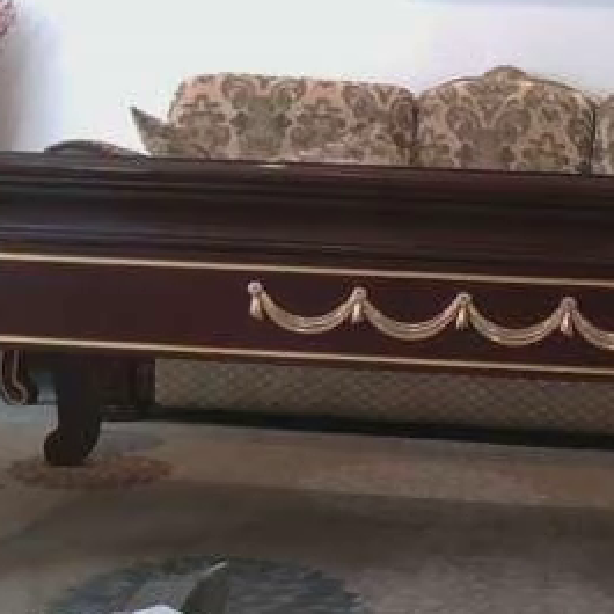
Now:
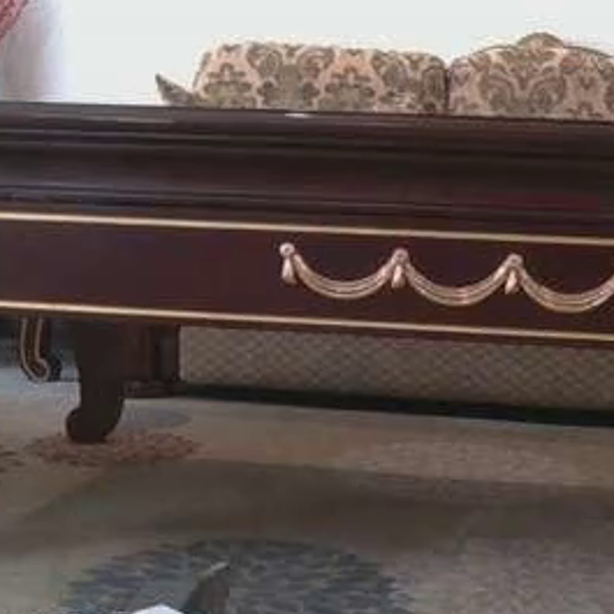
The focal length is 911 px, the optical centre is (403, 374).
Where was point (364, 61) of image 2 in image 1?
[336, 93]
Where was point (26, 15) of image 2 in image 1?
[5, 44]
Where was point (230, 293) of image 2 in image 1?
[201, 327]
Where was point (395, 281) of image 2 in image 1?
[354, 317]
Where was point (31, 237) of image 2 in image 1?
[15, 275]
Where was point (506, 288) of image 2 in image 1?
[456, 323]
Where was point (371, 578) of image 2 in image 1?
[335, 593]
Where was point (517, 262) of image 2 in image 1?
[467, 300]
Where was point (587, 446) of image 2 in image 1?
[548, 466]
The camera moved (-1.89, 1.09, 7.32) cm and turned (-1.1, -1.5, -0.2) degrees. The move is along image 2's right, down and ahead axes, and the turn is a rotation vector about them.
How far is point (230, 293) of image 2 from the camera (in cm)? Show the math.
In image 1: (201, 327)
Lens distortion: small
Corrected for the turn = (201, 327) rotated by (1.1, 1.5, 0.2) degrees = (226, 309)
Disparity in y = 309 - 293 = 16 px
Pixels from centre = 309 - 374 = -65 px
Depth = (focal length * move down - pixels from centre * move ahead) / disparity = (911 * 1.09 - (-65) * 7.32) / 16 = (992.99 - (-475.8)) / 16 = 1468.79 / 16 = 91.8 cm
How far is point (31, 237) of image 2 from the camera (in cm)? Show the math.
In image 1: (15, 275)
Lens distortion: small
Corrected for the turn = (15, 275) rotated by (1.1, 1.5, 0.2) degrees = (42, 257)
Disparity in y = 257 - 237 = 20 px
Pixels from centre = 257 - 374 = -117 px
Depth = (focal length * move down - pixels from centre * move ahead) / disparity = (911 * 1.09 - (-117) * 7.32) / 20 = (992.99 - (-856.44)) / 20 = 1849.43 / 20 = 92.5 cm
